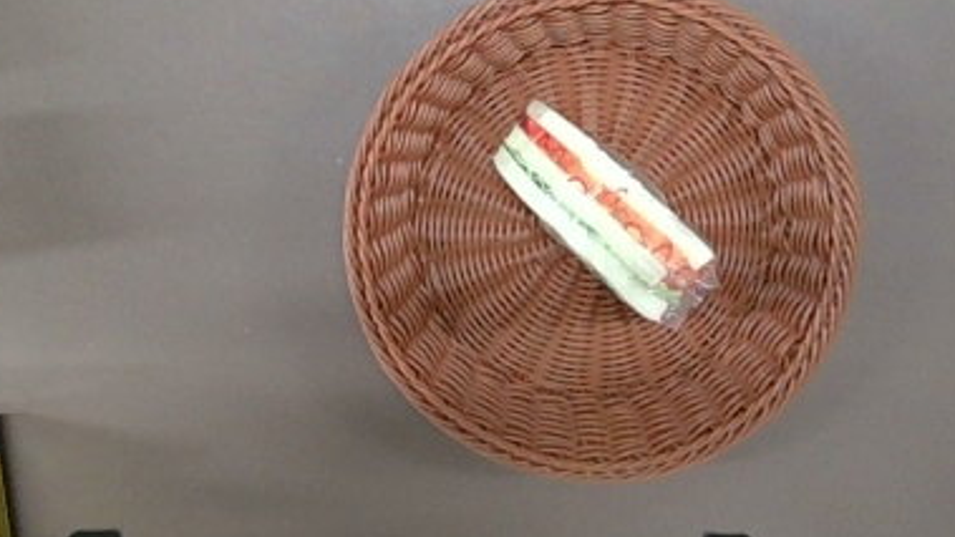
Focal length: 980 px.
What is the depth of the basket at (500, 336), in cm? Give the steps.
Real size ≈ 28.9 cm
Opposite edges: (346, 226), (857, 226)
Size in the image = 857 - 346 = 511 px
Depth = focal length × real size / size in the image = 980 × 28.9 / 511 = 55.4 cm
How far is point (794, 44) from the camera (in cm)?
58.7
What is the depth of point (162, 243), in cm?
62.1
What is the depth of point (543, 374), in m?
0.611
